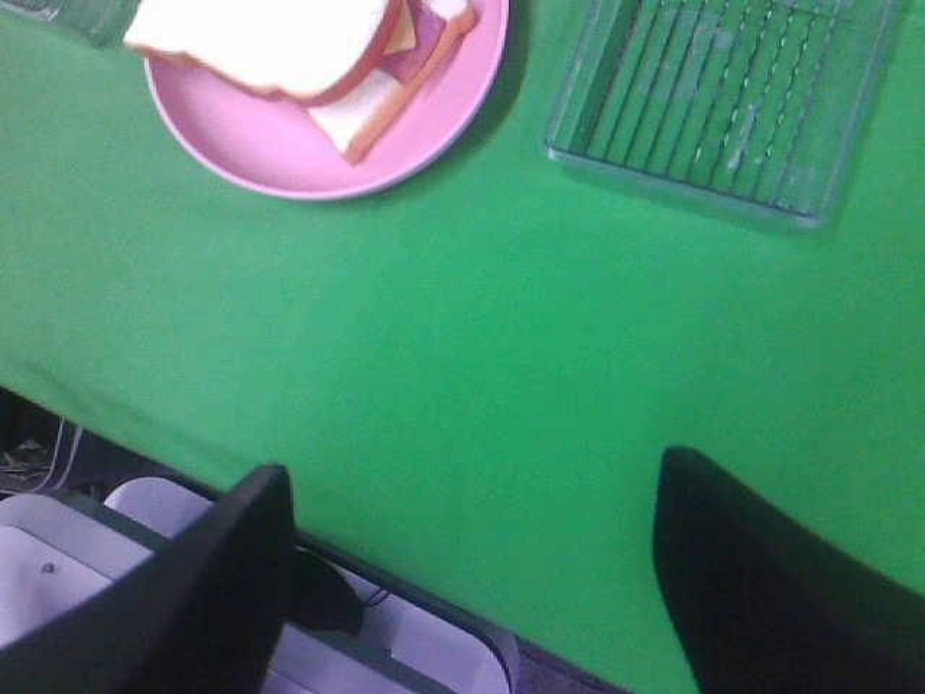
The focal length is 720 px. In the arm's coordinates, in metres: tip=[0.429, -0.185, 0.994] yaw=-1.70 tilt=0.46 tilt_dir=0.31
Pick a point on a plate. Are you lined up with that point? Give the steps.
Plate: pixel (262, 143)
Where the gripper would land: (553, 404)
Gap right in the picture ~ -0.165 m
Gap up in the picture ~ 0.145 m
Picture right, in the arm's axes = (cos(yaw), sin(yaw)) = (cos(-1.70), sin(-1.70)) = (-0.129, -0.992)
Picture up, in the arm's axes = (-sin(yaw), cos(yaw)) = (0.992, -0.129)
Move = gap right * picture right + gap up * picture up = -0.165 * (-0.129, -0.992) + 0.145 * (0.992, -0.129) = (0.165, 0.145) m
Target = tip + move = (0.429, -0.185) + (0.165, 0.145) = (0.594, -0.040) m
Distance to move = sqrt(0.165**2 + 0.145**2) = 0.220 m
Lined up (within 0.02 m)? 0.220 >= 0.02, so no
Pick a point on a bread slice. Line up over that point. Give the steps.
Bread slice: pixel (310, 51)
Where the gripper would land: (553, 404)
Gap right in the picture ~ -0.121 m
Gap up in the picture ~ 0.180 m
Picture right, in the arm's axes = (cos(yaw), sin(yaw)) = (cos(-1.70), sin(-1.70)) = (-0.129, -0.992)
Picture up, in the arm's axes = (-sin(yaw), cos(yaw)) = (0.992, -0.129)
Move = gap right * picture right + gap up * picture up = -0.121 * (-0.129, -0.992) + 0.180 * (0.992, -0.129) = (0.194, 0.097) m
Target = tip + move = (0.429, -0.185) + (0.194, 0.097) = (0.623, -0.088) m
Distance to move = sqrt(0.194**2 + 0.097**2) = 0.217 m
Lined up already (within 0.02 m)? 0.217 >= 0.02, so no
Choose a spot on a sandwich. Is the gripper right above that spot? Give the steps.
Sandwich: pixel (351, 58)
Where the gripper would land: (553, 404)
Gap right in the picture ~ -0.098 m
Gap up in the picture ~ 0.175 m
Picture right, in the arm's axes = (cos(yaw), sin(yaw)) = (cos(-1.70), sin(-1.70)) = (-0.129, -0.992)
Picture up, in the arm's axes = (-sin(yaw), cos(yaw)) = (0.992, -0.129)
Move = gap right * picture right + gap up * picture up = -0.098 * (-0.129, -0.992) + 0.175 * (0.992, -0.129) = (0.186, 0.075) m
Target = tip + move = (0.429, -0.185) + (0.186, 0.075) = (0.615, -0.110) m
Distance to move = sqrt(0.186**2 + 0.075**2) = 0.201 m
Lined up (within 0.02 m)? 0.201 >= 0.02, so no
